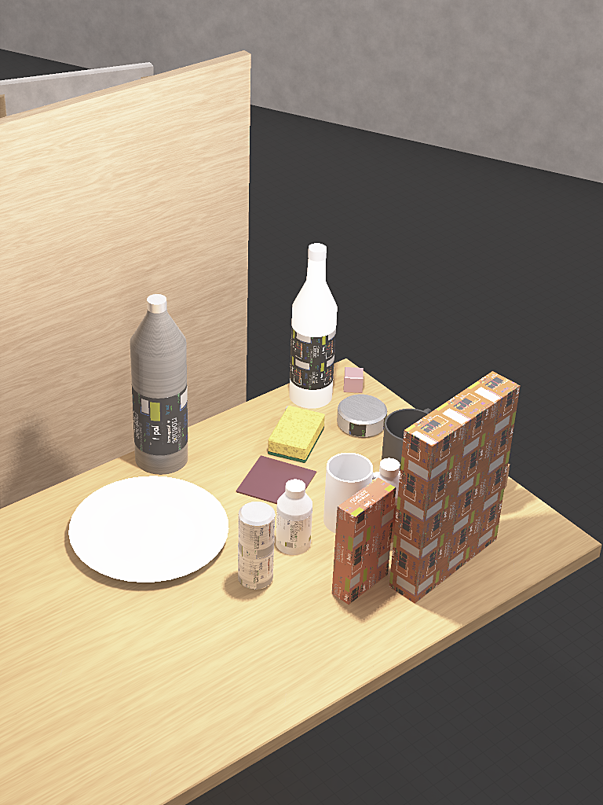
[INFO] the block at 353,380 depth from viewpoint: 8.3 ft
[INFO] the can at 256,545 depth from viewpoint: 6.8 ft
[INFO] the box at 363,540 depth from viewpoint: 6.8 ft
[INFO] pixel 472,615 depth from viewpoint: 6.9 ft
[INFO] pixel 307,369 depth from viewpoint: 8.1 ft
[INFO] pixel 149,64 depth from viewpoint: 12.1 ft
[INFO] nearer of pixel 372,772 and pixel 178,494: Pixel 178,494
